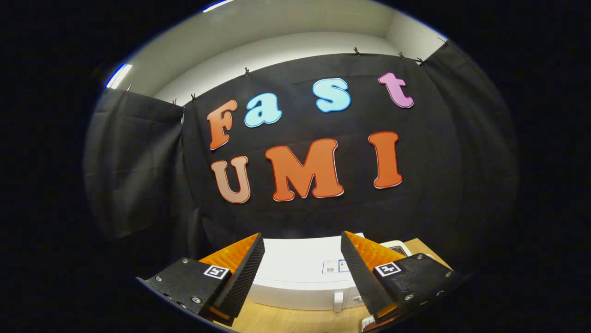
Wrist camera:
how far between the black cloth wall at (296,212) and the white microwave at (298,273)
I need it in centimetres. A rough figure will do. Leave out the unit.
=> 43
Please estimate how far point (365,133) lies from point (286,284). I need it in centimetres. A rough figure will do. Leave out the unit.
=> 71
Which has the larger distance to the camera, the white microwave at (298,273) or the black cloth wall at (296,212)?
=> black cloth wall
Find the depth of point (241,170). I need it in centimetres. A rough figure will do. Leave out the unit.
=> 78
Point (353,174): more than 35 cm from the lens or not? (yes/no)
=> yes
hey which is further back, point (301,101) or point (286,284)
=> point (301,101)
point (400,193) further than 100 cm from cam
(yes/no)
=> no
